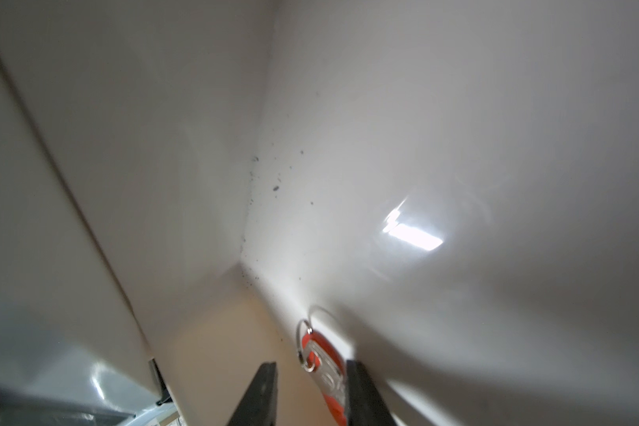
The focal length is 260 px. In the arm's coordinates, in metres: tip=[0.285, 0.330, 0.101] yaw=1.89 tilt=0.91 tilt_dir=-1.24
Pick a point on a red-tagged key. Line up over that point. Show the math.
Red-tagged key: at (327, 376)
Spot straight below the gripper: (334, 355)
Error right in the image ~ -0.003 m
Error up in the image ~ -0.016 m
Image right, in the arm's axes = (cos(yaw), sin(yaw)) = (cos(1.89), sin(1.89)) = (-0.314, 0.949)
Image up, in the arm's axes = (-sin(yaw), cos(yaw)) = (-0.949, -0.314)
Move = error right * image right + error up * image up = -0.003 * (-0.314, 0.949) + (-0.016) * (-0.949, -0.314) = (0.016, 0.002) m
New position = tip + move = (0.285, 0.330) + (0.016, 0.002) = (0.301, 0.332) m
Distance to move = sqrt(0.016**2 + 0.002**2) = 0.016 m
Lined up before the move (within 0.02 m)? 0.016 < 0.02, so yes
